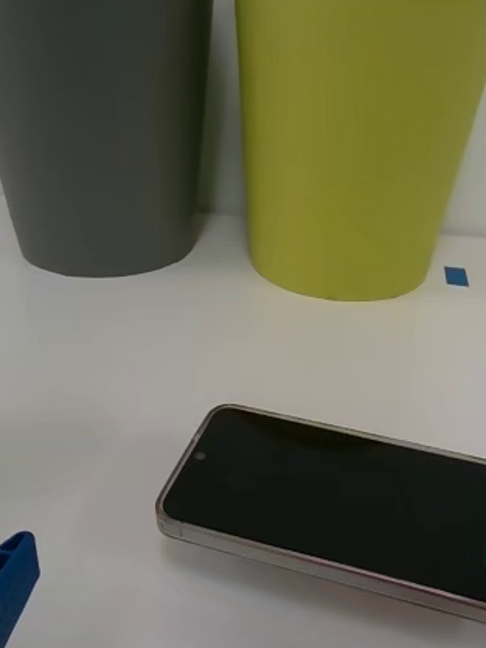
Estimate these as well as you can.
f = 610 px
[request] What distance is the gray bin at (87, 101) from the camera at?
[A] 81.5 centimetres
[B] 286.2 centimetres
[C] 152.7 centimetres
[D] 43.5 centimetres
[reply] D
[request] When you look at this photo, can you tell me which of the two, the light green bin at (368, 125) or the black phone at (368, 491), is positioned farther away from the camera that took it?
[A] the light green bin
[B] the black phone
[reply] A
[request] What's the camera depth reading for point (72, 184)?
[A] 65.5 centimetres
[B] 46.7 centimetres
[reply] B
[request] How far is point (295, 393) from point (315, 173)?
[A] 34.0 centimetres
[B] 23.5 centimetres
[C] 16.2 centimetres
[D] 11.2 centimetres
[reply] C
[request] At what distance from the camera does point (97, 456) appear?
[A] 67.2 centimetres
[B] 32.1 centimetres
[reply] B
